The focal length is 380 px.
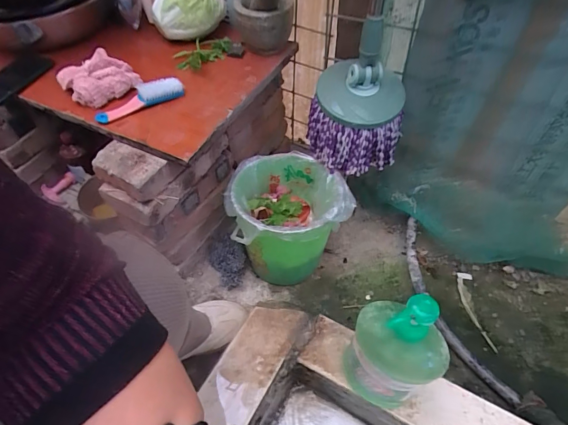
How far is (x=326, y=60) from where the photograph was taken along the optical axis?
2.491 ft

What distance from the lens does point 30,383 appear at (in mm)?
206

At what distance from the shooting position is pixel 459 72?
67.3 cm

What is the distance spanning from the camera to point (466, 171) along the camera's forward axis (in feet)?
2.619

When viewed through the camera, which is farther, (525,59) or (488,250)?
(488,250)

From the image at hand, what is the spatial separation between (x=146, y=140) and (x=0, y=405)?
0.452 metres

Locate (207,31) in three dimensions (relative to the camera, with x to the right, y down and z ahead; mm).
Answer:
(-154, -364, 763)

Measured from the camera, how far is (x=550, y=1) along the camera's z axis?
1.733 feet

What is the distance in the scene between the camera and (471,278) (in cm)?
84.5

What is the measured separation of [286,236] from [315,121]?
0.222 m

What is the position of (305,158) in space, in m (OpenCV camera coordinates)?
(0.043, -0.108, 0.759)

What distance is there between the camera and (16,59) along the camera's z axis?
0.765 meters

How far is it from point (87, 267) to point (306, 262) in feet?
1.826

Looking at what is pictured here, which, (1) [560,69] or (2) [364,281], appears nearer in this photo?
(1) [560,69]

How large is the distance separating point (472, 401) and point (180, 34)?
0.802 meters

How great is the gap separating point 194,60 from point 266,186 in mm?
284

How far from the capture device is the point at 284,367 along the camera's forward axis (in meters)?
0.612

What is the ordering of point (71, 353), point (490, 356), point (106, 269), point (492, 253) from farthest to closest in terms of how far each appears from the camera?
point (492, 253), point (490, 356), point (106, 269), point (71, 353)

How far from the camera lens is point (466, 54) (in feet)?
2.108

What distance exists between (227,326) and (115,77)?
0.483m

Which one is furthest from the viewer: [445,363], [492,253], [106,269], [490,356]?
[492,253]

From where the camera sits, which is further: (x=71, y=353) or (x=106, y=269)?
(x=106, y=269)

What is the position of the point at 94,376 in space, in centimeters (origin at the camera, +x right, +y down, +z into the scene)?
(-10.4, 9.0, 20.9)
